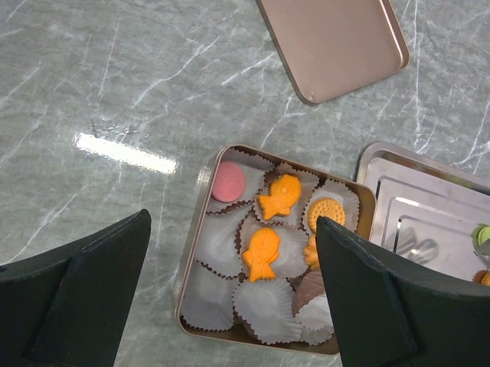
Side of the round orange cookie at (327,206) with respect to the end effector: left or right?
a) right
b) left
a) right
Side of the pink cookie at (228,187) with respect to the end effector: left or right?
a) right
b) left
b) left
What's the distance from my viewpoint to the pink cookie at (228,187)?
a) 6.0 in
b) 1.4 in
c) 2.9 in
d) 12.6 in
d) 12.6 in
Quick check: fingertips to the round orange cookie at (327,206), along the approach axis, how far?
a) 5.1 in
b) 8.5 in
a) 5.1 in
